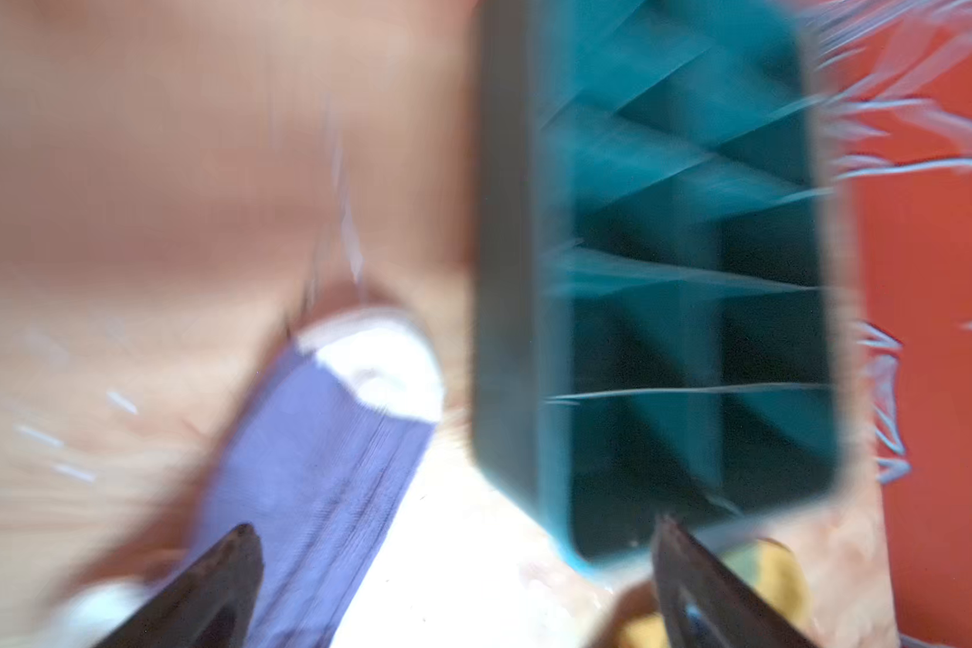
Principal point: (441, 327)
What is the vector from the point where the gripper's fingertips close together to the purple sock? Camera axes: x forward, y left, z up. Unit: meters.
(0.097, 0.063, -0.013)
